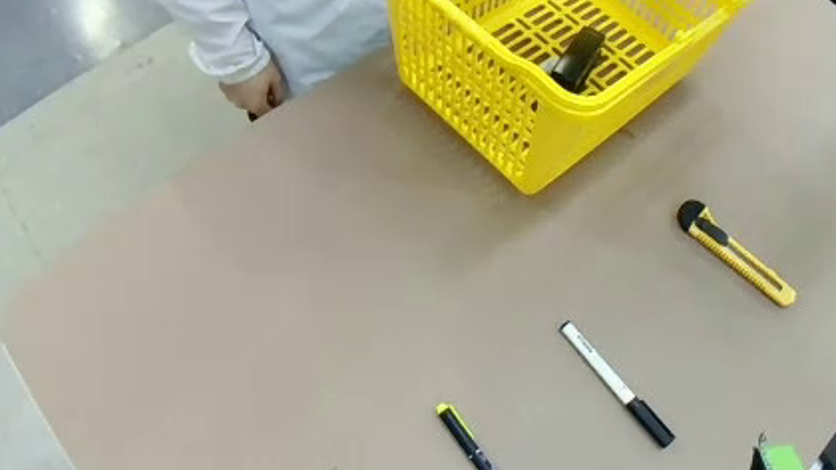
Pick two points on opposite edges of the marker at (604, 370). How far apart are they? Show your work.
Physical span ~ 13.7 cm
Edge pixels: (563, 324), (669, 443)
Apparent span = sqrt((669 - 563)**2 + (443 - 324)**2) = 159 px
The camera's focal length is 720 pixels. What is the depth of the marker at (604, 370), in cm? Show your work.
Distance = focal length * physical span / apparent span = 720 * 13.7 / 159 = 62.0 cm
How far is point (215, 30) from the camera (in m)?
0.793
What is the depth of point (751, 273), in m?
0.673
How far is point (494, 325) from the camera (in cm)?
61.2
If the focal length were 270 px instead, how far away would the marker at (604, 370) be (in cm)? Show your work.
Distance = focal length * physical span / apparent span = 270 * 13.7 / 159 = 23.3 cm
